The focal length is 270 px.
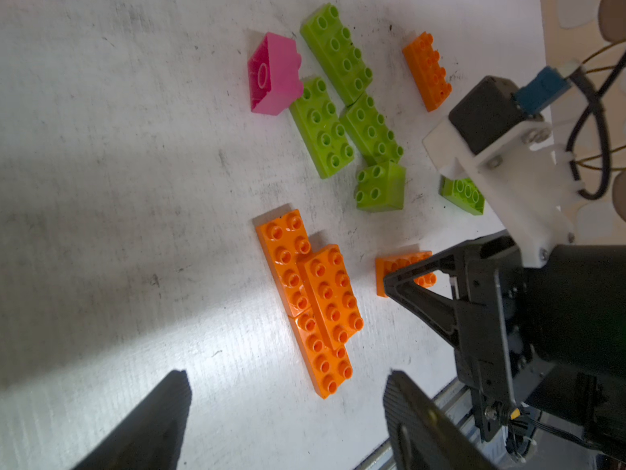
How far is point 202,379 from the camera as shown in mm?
155

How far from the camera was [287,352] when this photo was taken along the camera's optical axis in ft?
0.620

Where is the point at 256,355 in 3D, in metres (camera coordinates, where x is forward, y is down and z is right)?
(0.176, 0.074, -0.038)

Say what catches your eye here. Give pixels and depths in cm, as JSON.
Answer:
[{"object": "small pink plastic brick", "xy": [273, 74], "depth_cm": 15.1}, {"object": "white bench", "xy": [71, 180], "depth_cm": 12.0}]

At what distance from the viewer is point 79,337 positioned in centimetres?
12.1

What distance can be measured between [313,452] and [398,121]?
0.881ft

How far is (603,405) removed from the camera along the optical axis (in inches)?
11.94

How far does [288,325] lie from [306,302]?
0.076ft

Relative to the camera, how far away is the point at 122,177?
132mm

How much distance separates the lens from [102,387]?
127 millimetres

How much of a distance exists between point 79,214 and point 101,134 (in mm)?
40

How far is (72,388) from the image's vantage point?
0.393 feet

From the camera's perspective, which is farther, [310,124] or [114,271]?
[310,124]

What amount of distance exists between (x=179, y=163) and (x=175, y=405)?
4.59 inches

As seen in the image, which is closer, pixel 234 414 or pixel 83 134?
pixel 83 134

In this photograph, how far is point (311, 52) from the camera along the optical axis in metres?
0.203

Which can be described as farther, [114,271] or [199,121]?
[199,121]

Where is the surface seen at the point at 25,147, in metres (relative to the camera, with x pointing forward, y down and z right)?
(0.110, -0.038, -0.132)
